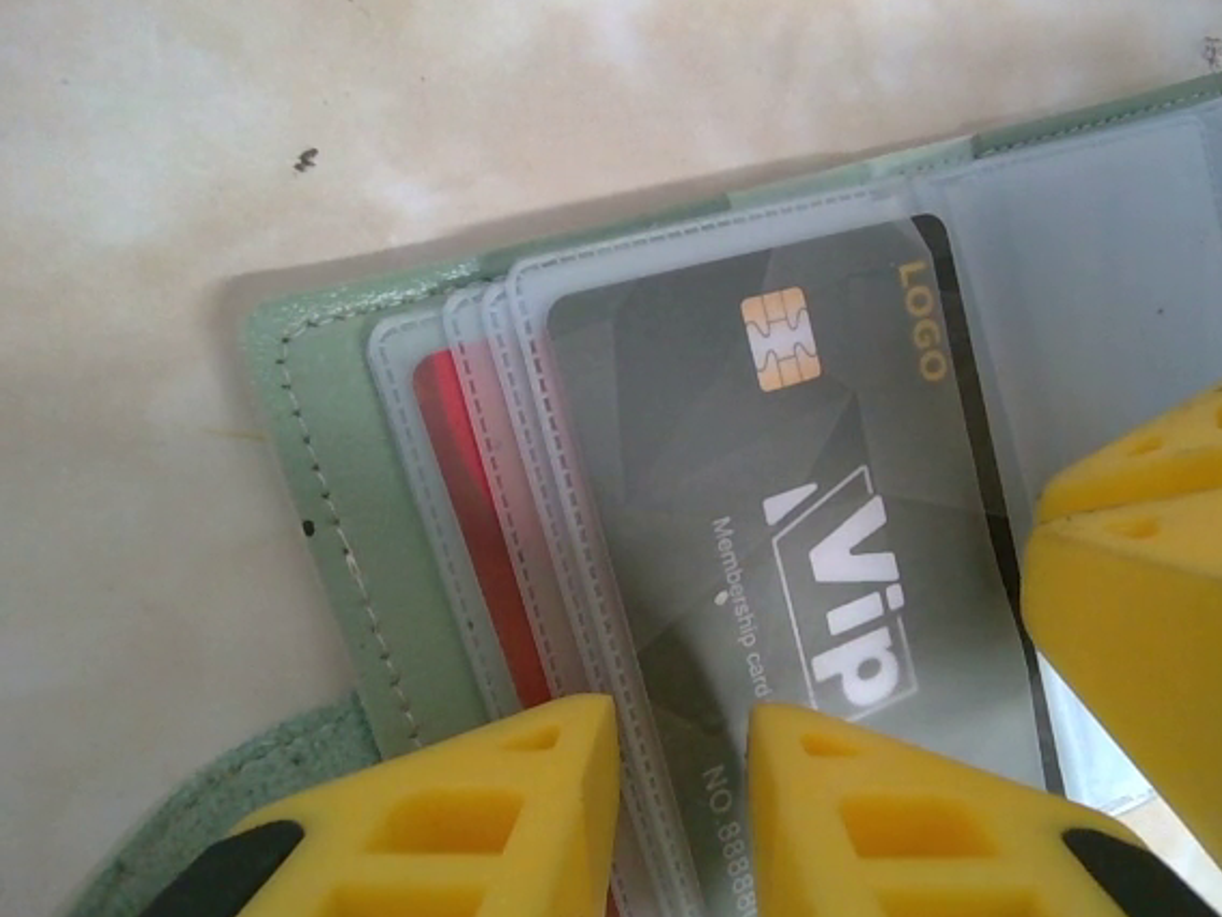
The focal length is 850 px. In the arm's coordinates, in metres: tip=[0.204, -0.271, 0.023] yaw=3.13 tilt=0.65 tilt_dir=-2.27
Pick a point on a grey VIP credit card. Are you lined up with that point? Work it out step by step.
Grey VIP credit card: pixel (786, 478)
Going straight down, the gripper lands at: (674, 736)
Error right in the image ≈ 0.014 m
Error up in the image ≈ 0.029 m
Image right, in the arm's axes = (cos(yaw), sin(yaw)) = (cos(3.13), sin(3.13)) = (-1.000, 0.012)
Image up, in the arm's axes = (-sin(yaw), cos(yaw)) = (-0.012, -1.000)
Move = error right × image right + error up × image up = 0.014 × (-1.000, 0.012) + 0.029 × (-0.012, -1.000) = (-0.014, -0.029) m
Goal = tip + move = (0.204, -0.271) + (-0.014, -0.029) = (0.190, -0.300) m
Distance to move = √((-0.014)² + (-0.029)²) = 0.032 m
Lined up (within 0.02 m)? 0.032 ≥ 0.02, so no
